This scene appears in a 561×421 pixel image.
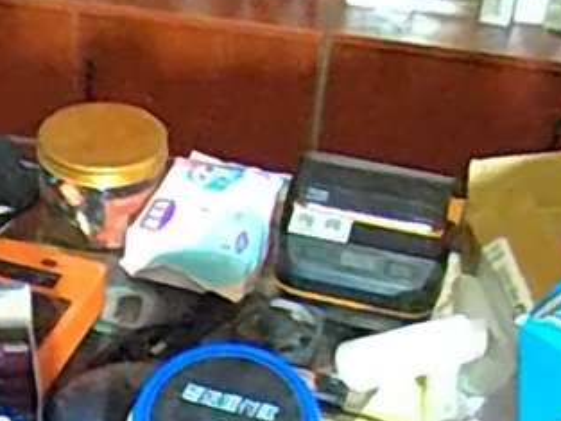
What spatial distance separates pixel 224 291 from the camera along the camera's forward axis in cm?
62.6

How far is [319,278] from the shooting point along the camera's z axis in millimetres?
636

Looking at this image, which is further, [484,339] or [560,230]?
[560,230]

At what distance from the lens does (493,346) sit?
0.594m

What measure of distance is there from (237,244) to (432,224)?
12.0 centimetres

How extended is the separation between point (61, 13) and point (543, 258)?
114.9cm

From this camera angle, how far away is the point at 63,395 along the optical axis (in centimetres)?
53.1

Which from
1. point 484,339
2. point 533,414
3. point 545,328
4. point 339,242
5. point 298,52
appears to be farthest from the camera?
point 298,52

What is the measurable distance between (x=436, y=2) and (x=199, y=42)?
38.4 cm

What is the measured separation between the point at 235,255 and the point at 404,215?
10.6 centimetres

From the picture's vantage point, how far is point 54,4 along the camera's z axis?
1.665 m

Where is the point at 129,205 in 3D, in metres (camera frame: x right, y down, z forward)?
(-0.098, -0.004, 0.677)

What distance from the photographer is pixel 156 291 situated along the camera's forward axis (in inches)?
25.53

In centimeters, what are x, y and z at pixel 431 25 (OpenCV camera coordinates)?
(23.9, -29.3, 168.4)

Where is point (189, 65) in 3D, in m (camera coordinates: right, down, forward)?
(-0.139, -0.220, 1.581)

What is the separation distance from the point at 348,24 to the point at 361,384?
1.110 meters

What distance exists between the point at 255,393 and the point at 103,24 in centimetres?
126.8

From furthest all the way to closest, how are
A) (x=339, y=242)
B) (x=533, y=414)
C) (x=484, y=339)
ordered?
(x=339, y=242)
(x=484, y=339)
(x=533, y=414)

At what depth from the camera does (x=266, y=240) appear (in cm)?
65.0

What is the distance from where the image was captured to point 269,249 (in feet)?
2.143

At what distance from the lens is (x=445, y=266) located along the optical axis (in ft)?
2.093

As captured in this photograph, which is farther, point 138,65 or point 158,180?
point 138,65

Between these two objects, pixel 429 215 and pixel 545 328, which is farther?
pixel 429 215
